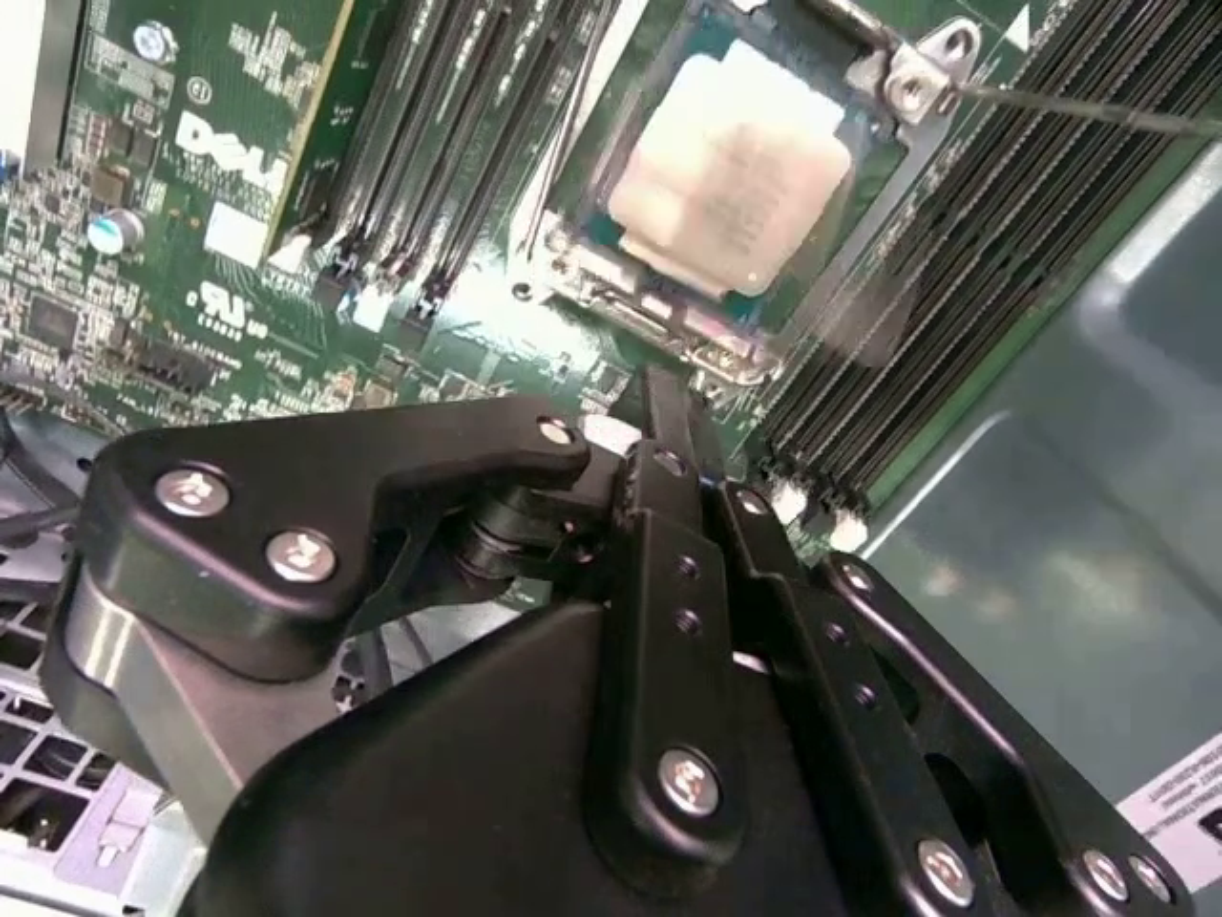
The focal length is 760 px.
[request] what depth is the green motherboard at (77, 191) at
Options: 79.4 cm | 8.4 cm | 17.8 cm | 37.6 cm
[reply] 17.8 cm
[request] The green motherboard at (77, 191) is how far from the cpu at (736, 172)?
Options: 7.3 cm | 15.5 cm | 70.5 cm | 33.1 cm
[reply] 15.5 cm
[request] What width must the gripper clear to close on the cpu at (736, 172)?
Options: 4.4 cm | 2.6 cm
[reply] 4.4 cm
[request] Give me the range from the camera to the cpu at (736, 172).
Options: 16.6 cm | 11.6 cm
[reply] 16.6 cm
